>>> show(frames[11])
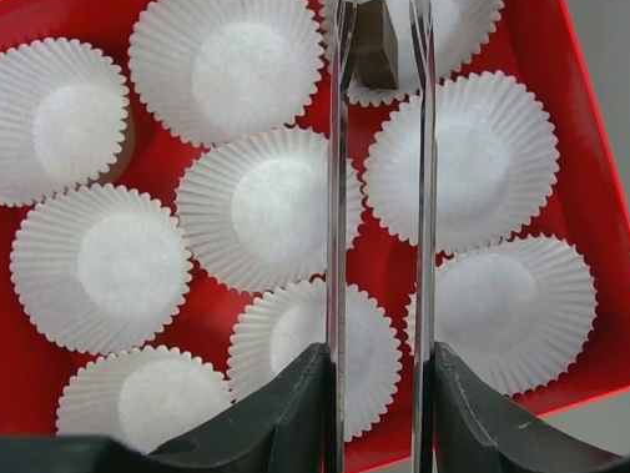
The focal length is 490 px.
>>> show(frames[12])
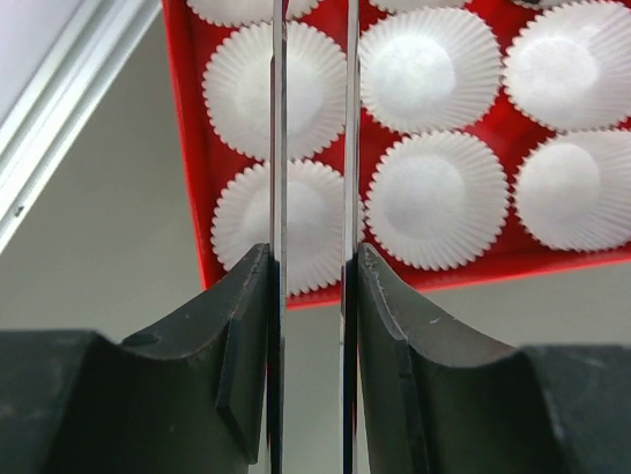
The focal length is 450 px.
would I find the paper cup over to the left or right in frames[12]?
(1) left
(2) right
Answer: (2) right
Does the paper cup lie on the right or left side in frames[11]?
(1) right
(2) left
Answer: (2) left
